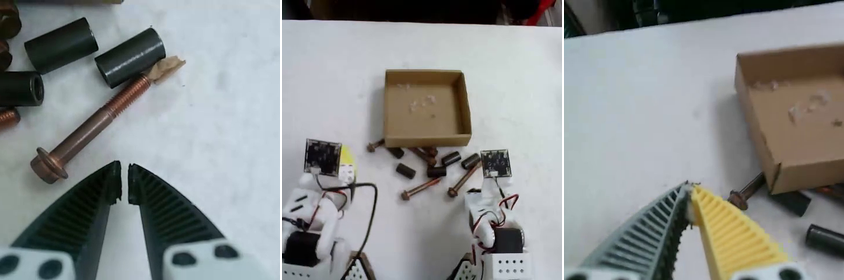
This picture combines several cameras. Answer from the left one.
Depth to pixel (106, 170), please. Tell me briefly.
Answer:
Pixel (106, 170) sits about 125 millimetres away.
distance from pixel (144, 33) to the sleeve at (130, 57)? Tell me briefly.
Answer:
It's about 16 millimetres.
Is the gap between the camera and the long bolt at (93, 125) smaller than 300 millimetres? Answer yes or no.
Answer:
yes
